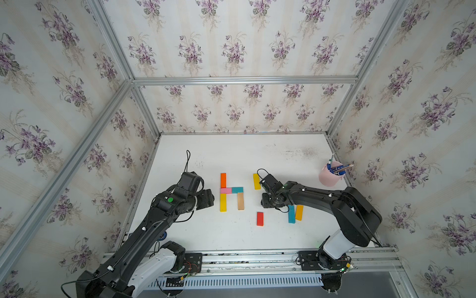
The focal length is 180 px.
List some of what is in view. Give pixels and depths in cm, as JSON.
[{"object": "natural wood block", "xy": [241, 198], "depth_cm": 92.5}, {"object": "pink block", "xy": [223, 190], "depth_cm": 96.3}, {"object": "yellow block left group", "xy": [223, 197], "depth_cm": 93.3}, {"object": "white vent grille", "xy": [156, 282], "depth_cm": 70.3}, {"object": "red block", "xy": [259, 215], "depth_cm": 86.9}, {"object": "aluminium front rail", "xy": [365, 260], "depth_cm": 77.2}]
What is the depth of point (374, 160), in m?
0.895
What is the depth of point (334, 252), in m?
0.617
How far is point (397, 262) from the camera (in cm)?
75.9
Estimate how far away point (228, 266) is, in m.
0.743
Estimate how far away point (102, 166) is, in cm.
77.7
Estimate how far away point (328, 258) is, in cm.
64.7
